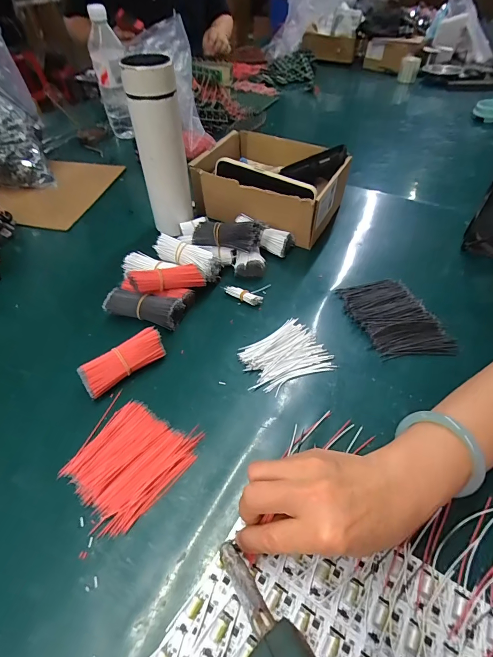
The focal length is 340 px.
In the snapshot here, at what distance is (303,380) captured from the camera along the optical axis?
1.236 feet

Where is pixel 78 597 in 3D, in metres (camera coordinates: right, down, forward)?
(-0.124, 0.199, 0.252)

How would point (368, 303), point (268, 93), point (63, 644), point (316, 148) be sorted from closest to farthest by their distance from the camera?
point (63, 644) → point (368, 303) → point (316, 148) → point (268, 93)

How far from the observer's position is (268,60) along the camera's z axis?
44.86 inches

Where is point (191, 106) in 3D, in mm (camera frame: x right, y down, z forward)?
(-106, -424, 651)

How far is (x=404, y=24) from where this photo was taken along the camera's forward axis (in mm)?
1253

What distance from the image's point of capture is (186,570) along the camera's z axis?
0.26 m

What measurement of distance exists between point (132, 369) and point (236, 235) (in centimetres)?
22.2

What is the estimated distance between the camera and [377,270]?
50.7 centimetres

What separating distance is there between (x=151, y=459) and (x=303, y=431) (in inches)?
5.76

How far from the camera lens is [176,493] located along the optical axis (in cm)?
29.9

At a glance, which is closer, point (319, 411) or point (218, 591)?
point (218, 591)

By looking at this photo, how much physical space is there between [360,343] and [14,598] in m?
0.39

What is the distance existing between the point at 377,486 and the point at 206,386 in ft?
0.64

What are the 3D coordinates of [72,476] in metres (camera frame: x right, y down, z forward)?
(-0.155, 0.132, 0.303)

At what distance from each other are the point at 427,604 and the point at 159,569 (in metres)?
0.20

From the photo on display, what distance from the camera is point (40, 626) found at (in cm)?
24.1

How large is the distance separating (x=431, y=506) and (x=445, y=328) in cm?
24.2

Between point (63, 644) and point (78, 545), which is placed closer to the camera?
point (63, 644)

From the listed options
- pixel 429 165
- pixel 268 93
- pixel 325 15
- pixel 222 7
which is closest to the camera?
pixel 429 165

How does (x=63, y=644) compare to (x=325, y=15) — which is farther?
(x=325, y=15)

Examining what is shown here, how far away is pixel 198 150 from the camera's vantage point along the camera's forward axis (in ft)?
2.16

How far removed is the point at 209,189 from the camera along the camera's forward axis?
53.0cm
